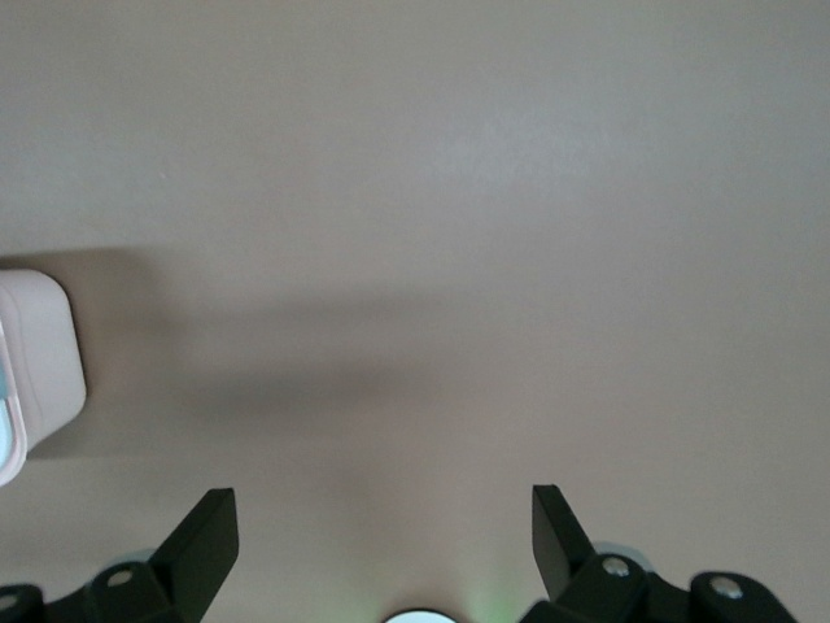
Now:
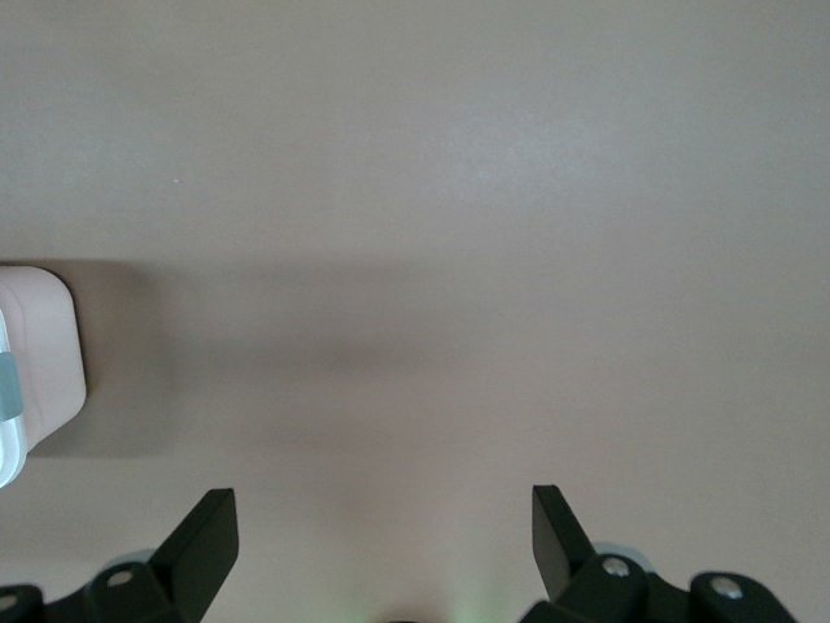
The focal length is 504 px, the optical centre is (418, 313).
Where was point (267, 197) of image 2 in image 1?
[254, 186]
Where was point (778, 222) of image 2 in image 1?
[766, 178]
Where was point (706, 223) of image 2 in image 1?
[693, 184]
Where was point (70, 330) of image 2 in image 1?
[67, 329]
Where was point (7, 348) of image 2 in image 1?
[4, 349]
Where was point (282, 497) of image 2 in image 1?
[285, 489]
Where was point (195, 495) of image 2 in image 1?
[197, 494]
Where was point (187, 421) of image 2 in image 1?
[187, 416]
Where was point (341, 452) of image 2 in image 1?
[342, 439]
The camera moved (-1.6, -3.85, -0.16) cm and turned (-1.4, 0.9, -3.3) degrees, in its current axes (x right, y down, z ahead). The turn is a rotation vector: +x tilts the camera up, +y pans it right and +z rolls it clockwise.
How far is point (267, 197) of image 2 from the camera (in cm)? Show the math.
Match in image 1: (254, 186)
Lens distortion: small
Corrected for the turn = (254, 186) rotated by (1.4, -0.9, 3.3) degrees = (252, 163)
Disparity in y = 163 − 197 = -34 px
Pixels from centre = 163 − 313 = -150 px
Depth = (focal length × move down − pixels from centre × move ahead) / disparity = (504 × (-3.85) − (-150) × (-0.16)) / (-34) = (-1940.4 − 24) / (-34) = -1964.4 / (-34) = 57.8 cm
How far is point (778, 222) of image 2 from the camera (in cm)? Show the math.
Match in image 1: (766, 178)
Lens distortion: small
Corrected for the turn = (766, 178) rotated by (1.4, -0.9, 3.3) degrees = (764, 186)
Disparity in y = 186 − 222 = -36 px
Pixels from centre = 186 − 313 = -127 px
Depth = (focal length × move down − pixels from centre × move ahead) / disparity = (504 × (-3.85) − (-127) × (-0.16)) / (-36) = (-1940.4 − 20.32) / (-36) = -1960.72 / (-36) = 54.5 cm
